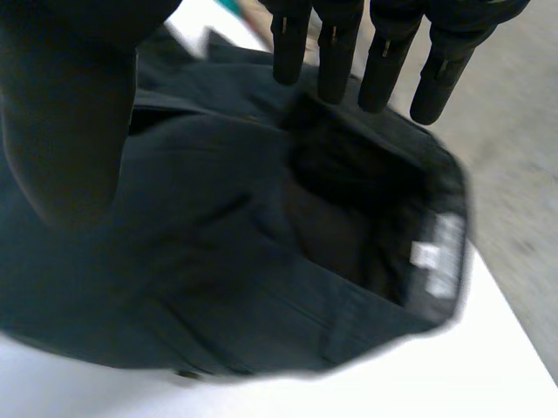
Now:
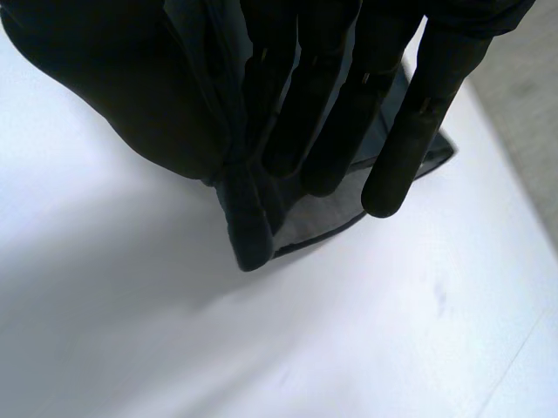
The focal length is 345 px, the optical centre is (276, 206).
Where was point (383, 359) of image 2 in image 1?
out of view
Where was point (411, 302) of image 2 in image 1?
out of view
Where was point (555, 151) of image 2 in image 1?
out of view
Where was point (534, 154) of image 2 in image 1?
[544, 314]
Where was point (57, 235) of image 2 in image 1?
out of view
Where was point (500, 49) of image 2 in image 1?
[496, 207]
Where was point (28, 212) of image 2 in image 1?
out of view
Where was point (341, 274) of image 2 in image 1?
out of view
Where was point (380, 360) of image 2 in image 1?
out of view
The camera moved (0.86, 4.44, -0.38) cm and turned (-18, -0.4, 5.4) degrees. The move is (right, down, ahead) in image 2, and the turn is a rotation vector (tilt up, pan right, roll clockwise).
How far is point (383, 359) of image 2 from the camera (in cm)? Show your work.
Same point in image 1: out of view, so can't triangulate
Estimated depth ≈ 28.1 cm
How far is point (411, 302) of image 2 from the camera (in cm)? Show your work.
Same point in image 1: out of view, so can't triangulate
Estimated depth ≈ 32.4 cm
